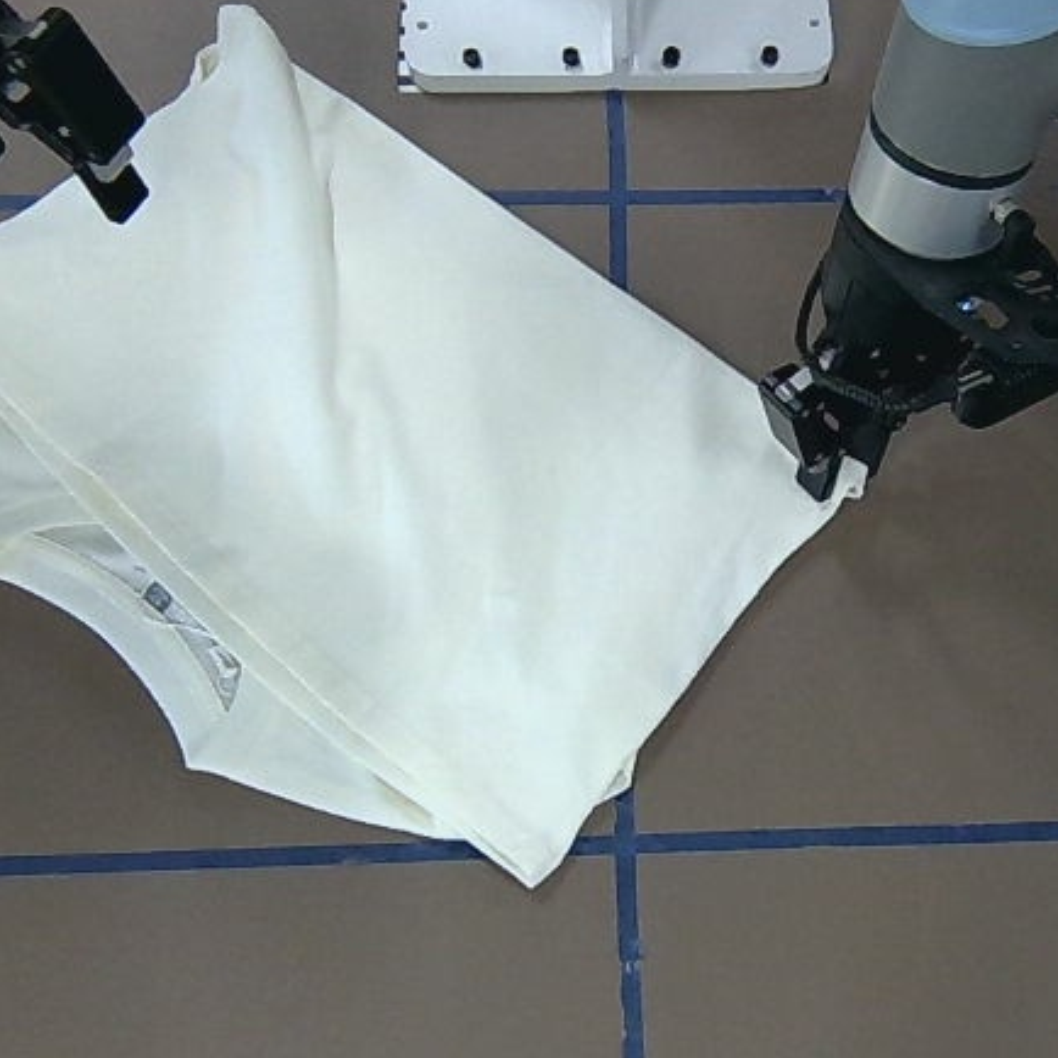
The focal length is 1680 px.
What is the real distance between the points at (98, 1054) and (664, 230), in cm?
54.5
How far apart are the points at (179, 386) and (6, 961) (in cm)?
31.9
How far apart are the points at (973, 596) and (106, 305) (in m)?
0.503
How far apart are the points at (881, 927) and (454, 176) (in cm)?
51.1
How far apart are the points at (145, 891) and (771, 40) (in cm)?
61.7
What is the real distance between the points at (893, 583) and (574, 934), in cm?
25.3
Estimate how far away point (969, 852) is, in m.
0.839
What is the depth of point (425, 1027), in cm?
79.3
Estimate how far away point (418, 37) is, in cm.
102.7
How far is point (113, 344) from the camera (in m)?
0.931
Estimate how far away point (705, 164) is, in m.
1.014
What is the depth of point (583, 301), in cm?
94.6
